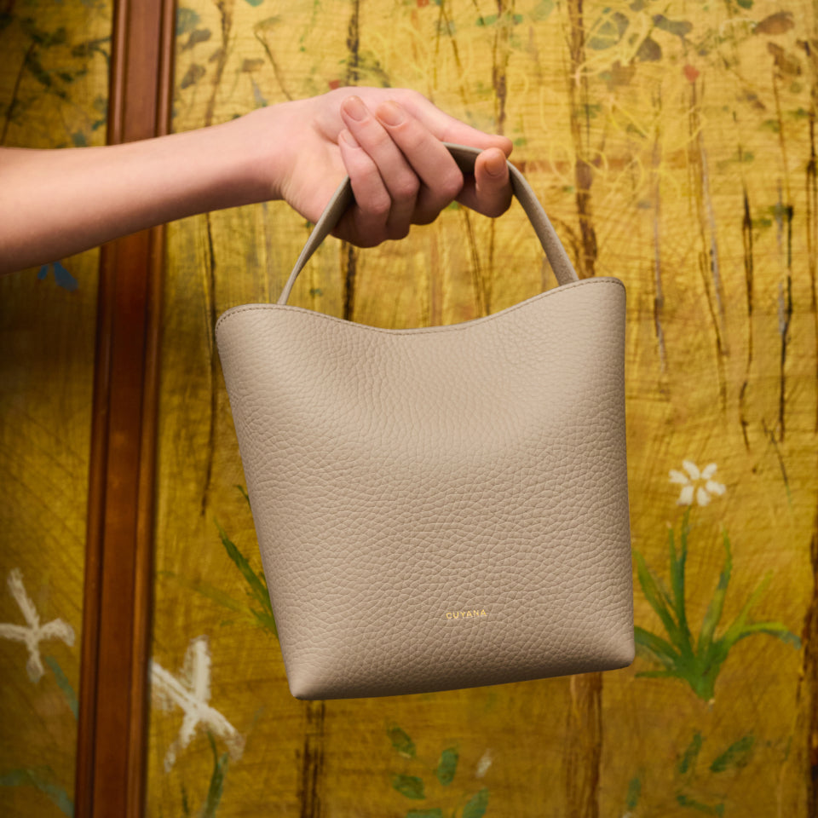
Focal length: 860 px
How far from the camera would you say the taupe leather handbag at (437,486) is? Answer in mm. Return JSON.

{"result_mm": 400}

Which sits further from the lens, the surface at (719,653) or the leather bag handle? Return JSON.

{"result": "surface at (719,653)"}

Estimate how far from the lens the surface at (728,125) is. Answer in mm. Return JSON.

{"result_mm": 559}

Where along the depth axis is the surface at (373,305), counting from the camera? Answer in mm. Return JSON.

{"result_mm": 552}

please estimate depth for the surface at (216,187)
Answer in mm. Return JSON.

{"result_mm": 460}

